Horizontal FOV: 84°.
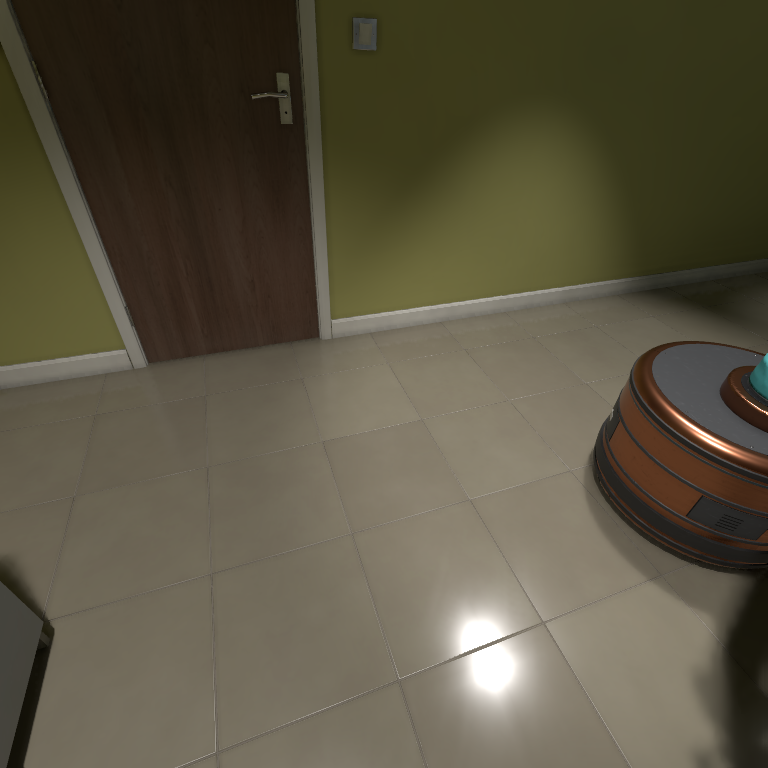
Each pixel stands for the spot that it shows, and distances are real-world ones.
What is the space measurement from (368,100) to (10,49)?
1076mm

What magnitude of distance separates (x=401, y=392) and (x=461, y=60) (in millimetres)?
1296

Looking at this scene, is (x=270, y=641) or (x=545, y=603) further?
(x=545, y=603)

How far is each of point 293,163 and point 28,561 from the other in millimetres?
1554

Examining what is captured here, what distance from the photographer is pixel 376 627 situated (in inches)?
42.83

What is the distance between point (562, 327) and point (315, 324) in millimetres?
1322

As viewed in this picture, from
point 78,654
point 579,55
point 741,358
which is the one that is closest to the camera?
point 78,654

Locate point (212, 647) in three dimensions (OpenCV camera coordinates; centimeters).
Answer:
(-41.8, 64.2, 104.0)

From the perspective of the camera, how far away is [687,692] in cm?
99.8

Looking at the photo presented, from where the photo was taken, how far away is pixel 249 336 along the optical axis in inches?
79.07

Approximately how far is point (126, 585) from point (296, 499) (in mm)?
502

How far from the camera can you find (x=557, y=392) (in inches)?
73.47

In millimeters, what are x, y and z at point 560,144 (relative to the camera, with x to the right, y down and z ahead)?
(805, -1093, 1946)

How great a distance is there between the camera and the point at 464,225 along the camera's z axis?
6.662 ft

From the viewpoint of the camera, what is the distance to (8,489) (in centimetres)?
137.9

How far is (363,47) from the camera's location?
1.480m

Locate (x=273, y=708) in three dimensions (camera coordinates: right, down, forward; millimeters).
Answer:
(-246, 722, 949)

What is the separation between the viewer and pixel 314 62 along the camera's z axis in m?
1.456

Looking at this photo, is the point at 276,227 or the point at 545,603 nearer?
the point at 545,603

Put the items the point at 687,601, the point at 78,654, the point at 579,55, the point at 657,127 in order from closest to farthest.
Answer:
the point at 78,654 → the point at 687,601 → the point at 579,55 → the point at 657,127

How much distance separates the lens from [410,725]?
3.059 feet

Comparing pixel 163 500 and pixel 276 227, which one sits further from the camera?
pixel 276 227

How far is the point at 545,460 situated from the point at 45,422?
6.169ft
